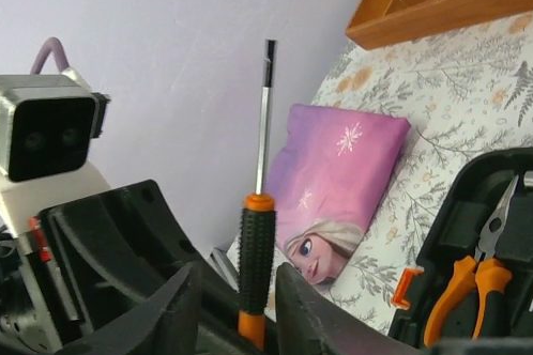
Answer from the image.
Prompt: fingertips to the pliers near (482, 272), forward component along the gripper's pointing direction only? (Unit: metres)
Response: 0.086 metres

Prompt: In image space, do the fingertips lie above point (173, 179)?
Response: no

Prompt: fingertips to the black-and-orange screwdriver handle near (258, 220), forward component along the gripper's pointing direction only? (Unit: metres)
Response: 0.011 metres

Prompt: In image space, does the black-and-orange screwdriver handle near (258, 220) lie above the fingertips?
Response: yes

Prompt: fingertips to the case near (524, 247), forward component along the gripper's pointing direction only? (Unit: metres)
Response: 0.089 metres

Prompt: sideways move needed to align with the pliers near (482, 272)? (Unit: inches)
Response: right by 7.0 inches

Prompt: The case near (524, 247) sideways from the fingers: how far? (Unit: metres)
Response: right by 0.198 metres

